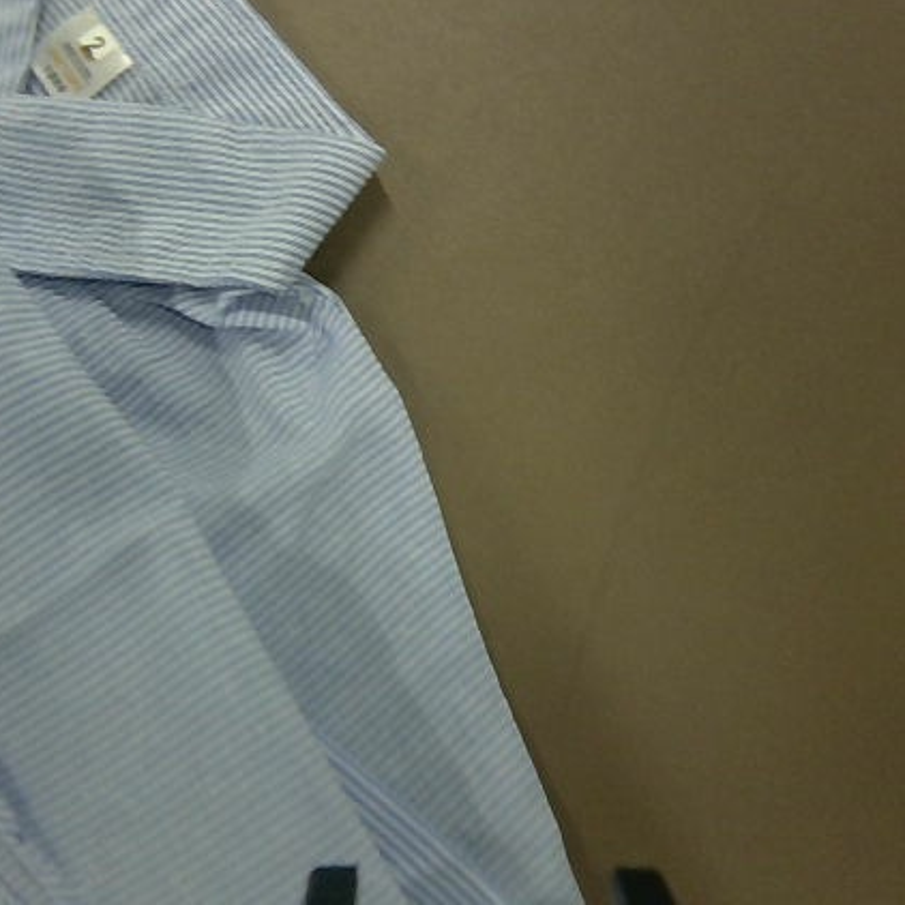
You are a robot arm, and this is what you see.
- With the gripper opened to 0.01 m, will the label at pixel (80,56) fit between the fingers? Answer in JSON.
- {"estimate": false}
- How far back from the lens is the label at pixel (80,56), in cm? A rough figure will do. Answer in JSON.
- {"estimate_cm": 27}
